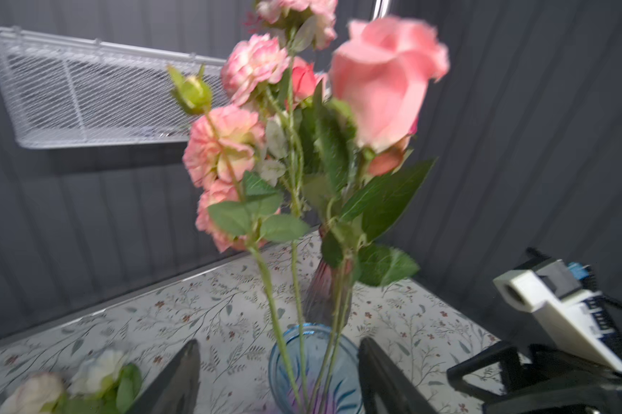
(1) Ranked by vertical place in the image, with rank 1 nearest the top edge, which of the pink bloom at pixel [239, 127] or the blue vase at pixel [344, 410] has the higher-numbered rank?
Solution: The blue vase.
(2) If you sort the pink bloom and the blue vase by x ascending, which is at index 0, the blue vase or the pink bloom?
Solution: The pink bloom.
(3) If I draw an arrow from the blue vase to the gripper, does it point right or left?
Solution: Left.
(4) Suppose the image is a map with north at the bottom. Is the pink rose at pixel [258, 60] north of the pink bloom?
Solution: No.
(5) If the items were listed from top to bottom as they appear in the image, would the blue vase come before the pink rose at pixel [258, 60]?
Solution: No.
